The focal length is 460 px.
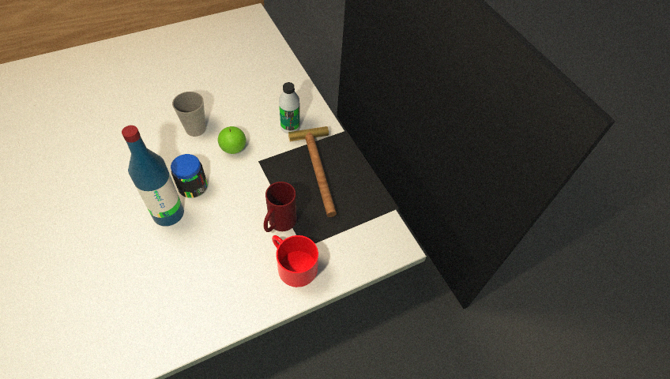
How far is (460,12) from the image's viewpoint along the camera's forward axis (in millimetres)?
1237

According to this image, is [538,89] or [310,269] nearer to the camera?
[310,269]

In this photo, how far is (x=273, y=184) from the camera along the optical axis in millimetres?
1067

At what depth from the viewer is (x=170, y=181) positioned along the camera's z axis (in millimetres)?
1030

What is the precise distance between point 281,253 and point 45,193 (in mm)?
625

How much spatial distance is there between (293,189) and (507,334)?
1172 mm

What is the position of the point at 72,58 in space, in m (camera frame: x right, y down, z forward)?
(-0.816, -0.406, 1.438)

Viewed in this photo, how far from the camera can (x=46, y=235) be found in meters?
1.090

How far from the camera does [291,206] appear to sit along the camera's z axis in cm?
105.3

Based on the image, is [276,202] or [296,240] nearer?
[296,240]

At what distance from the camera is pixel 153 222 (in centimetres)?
112.5

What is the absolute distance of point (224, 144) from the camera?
47.54 inches

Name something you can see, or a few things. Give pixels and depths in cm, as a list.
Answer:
- cup (193,118): 121.8 cm
- bottle (289,109): 122.6 cm
- mug (296,260): 108.2 cm

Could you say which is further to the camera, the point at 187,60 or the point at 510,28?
the point at 187,60

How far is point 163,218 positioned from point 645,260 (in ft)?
6.432

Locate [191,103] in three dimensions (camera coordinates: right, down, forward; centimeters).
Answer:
(-39.1, -23.6, 126.2)

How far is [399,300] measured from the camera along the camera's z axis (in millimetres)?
1824

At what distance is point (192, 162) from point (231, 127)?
16.1 centimetres
